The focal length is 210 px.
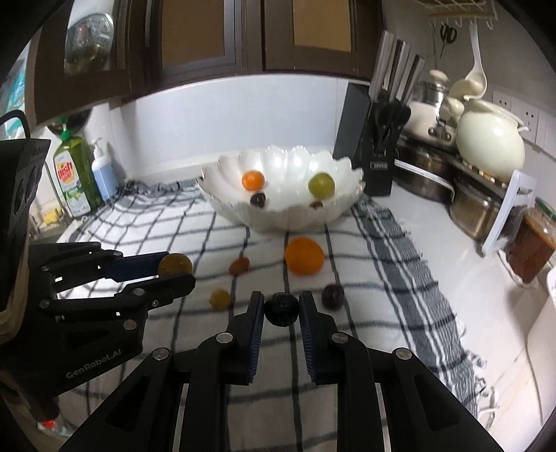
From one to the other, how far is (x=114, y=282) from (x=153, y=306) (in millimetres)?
210

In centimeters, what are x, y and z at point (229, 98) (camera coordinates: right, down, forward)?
(-12.1, -32.7, 40.8)

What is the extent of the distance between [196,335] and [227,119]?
45.9 cm

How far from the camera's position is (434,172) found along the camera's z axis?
1.197 ft

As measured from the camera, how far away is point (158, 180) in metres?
0.481

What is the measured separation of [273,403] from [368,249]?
23.0 centimetres

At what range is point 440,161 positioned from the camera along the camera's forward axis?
0.341 m

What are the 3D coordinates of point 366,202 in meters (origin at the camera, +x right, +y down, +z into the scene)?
(0.160, -0.069, 0.378)

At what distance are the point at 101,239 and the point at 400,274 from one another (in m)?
0.522

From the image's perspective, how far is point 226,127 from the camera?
45.4cm

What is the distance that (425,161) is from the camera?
36.8cm

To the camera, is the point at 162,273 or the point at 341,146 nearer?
the point at 162,273

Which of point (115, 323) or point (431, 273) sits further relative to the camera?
point (431, 273)

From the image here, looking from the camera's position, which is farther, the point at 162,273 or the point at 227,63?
the point at 227,63

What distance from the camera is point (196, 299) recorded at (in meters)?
0.225

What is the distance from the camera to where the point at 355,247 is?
0.948ft

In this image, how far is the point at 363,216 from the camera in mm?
351

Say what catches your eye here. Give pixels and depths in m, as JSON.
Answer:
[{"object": "small yellow fruit", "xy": [220, 298], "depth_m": 0.208}, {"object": "cloth", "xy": [382, 278], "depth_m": 0.241}, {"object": "dark fruit", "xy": [281, 308], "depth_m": 0.116}]
